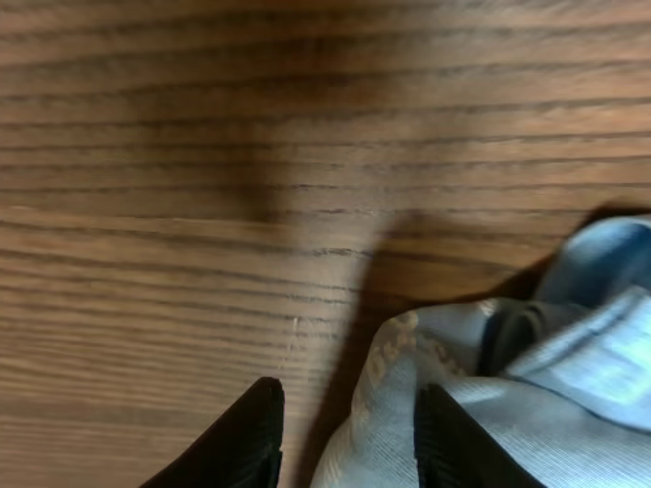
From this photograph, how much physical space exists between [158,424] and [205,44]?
0.413ft

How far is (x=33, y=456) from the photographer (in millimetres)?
168

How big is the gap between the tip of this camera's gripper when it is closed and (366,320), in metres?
0.035

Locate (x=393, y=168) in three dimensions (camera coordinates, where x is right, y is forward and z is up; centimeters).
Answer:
(1.6, 10.4, 1.8)

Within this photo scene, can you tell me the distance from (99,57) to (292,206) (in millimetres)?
52

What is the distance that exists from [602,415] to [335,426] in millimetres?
82

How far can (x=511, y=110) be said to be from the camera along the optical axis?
0.313 feet

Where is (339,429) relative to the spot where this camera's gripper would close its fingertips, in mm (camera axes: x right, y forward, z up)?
(0, 44, -25)

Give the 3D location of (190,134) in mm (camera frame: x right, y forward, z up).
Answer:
(-31, 104, 25)

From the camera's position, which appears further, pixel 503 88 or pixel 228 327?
pixel 228 327

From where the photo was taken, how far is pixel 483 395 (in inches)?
4.30

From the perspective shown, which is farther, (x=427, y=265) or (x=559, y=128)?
(x=427, y=265)

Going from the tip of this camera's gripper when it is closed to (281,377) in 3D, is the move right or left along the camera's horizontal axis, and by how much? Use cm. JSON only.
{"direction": "left", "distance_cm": 1.9}

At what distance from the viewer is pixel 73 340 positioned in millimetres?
138

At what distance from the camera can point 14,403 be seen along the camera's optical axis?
0.504ft

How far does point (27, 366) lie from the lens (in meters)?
0.145

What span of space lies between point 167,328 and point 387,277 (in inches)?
2.64

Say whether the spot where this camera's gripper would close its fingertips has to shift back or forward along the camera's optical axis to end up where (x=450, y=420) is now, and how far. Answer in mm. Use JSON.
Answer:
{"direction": "back", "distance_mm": 23}

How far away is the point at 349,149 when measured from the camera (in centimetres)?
10.3

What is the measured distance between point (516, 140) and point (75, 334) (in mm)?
135

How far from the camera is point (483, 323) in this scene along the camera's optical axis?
0.118 m

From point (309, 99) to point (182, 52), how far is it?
0.028 metres

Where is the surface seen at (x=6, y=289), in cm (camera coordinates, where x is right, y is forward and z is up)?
(-9.1, 13.0, -1.3)

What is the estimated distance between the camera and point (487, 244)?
112 mm
